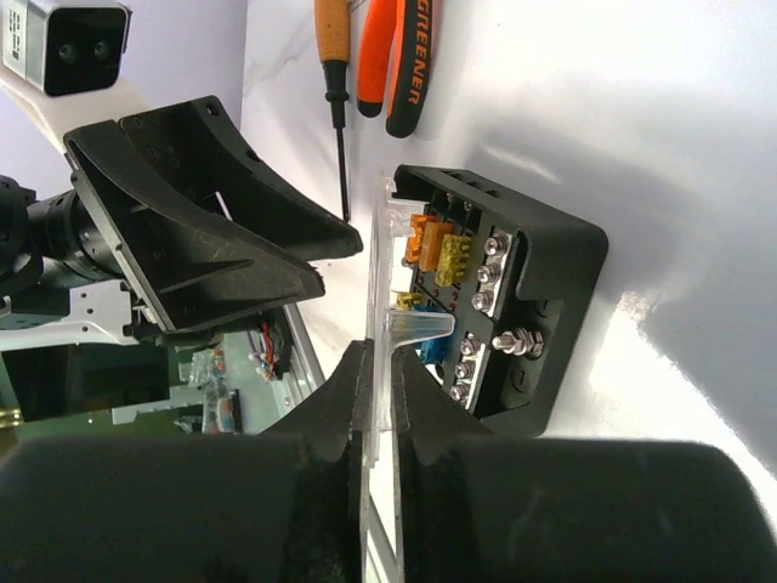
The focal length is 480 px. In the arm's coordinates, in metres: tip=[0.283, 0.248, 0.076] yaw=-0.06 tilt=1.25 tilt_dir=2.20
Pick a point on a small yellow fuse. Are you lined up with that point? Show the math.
Small yellow fuse: at (454, 255)
Spot straight below the gripper: (471, 343)
Error right in the image ≈ -0.009 m
Error up in the image ≈ 0.031 m
Image right, in the arm's axes = (cos(yaw), sin(yaw)) = (cos(-0.06), sin(-0.06)) = (0.998, -0.060)
Image up, in the arm's axes = (-sin(yaw), cos(yaw)) = (0.060, 0.998)
Move = error right × image right + error up × image up = -0.009 × (0.998, -0.060) + 0.031 × (0.060, 0.998) = (-0.007, 0.031) m
New position = tip + move = (0.283, 0.248) + (-0.007, 0.031) = (0.276, 0.279) m
Length of the move = √((-0.007)² + 0.031²) = 0.032 m
Lined up (within 0.02 m)? 0.032 ≥ 0.02, so no
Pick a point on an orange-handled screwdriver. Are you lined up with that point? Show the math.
Orange-handled screwdriver: at (335, 21)
Spot straight below the gripper: (471, 343)
Error right in the image ≈ -0.164 m
Error up in the image ≈ 0.186 m
Image right, in the arm's axes = (cos(yaw), sin(yaw)) = (cos(-0.06), sin(-0.06)) = (0.998, -0.060)
Image up, in the arm's axes = (-sin(yaw), cos(yaw)) = (0.060, 0.998)
Move = error right × image right + error up × image up = -0.164 × (0.998, -0.060) + 0.186 × (0.060, 0.998) = (-0.153, 0.195) m
New position = tip + move = (0.283, 0.248) + (-0.153, 0.195) = (0.130, 0.443) m
Length of the move = √((-0.153)² + 0.195²) = 0.248 m
Lined up (within 0.02 m)? 0.248 ≥ 0.02, so no
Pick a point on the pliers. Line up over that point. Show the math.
Pliers: at (403, 18)
Spot straight below the gripper: (471, 343)
Error right in the image ≈ -0.061 m
Error up in the image ≈ 0.140 m
Image right, in the arm's axes = (cos(yaw), sin(yaw)) = (cos(-0.06), sin(-0.06)) = (0.998, -0.060)
Image up, in the arm's axes = (-sin(yaw), cos(yaw)) = (0.060, 0.998)
Move = error right × image right + error up × image up = -0.061 × (0.998, -0.060) + 0.140 × (0.060, 0.998) = (-0.052, 0.143) m
New position = tip + move = (0.283, 0.248) + (-0.052, 0.143) = (0.231, 0.391) m
Length of the move = √((-0.052)² + 0.143²) = 0.152 m
Lined up before the move (within 0.02 m)? 0.152 ≥ 0.02, so no
